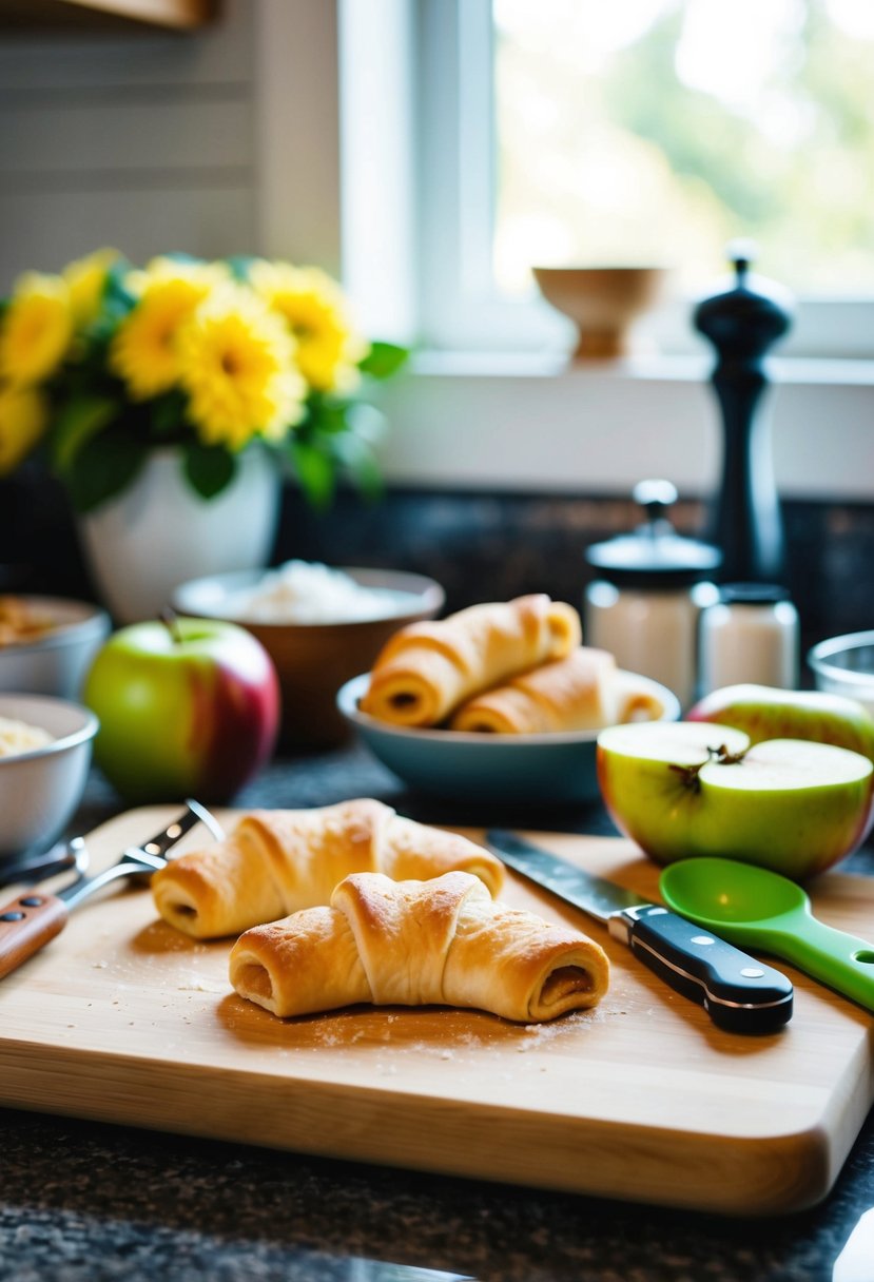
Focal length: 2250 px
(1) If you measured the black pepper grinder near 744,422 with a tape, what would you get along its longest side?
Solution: Best guess, 16.7 cm.
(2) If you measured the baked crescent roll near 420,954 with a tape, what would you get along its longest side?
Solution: Best guess, 13.0 cm.
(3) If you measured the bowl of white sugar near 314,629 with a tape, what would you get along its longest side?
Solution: Best guess, 12.7 cm.
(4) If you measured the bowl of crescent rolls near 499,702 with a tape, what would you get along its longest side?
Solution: Best guess, 14.6 cm.
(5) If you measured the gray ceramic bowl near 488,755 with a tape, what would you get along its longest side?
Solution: Best guess, 13.4 cm.
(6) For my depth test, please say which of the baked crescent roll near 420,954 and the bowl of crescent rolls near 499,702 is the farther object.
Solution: The bowl of crescent rolls is farther.
